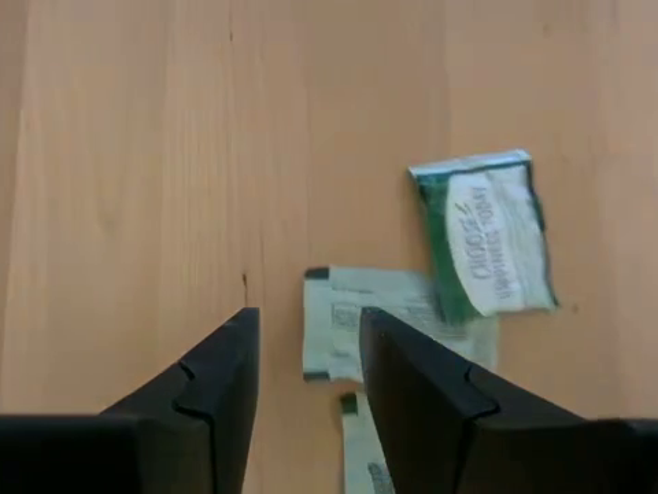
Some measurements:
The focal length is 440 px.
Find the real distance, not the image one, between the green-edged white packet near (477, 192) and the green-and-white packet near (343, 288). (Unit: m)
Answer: 0.052 meters
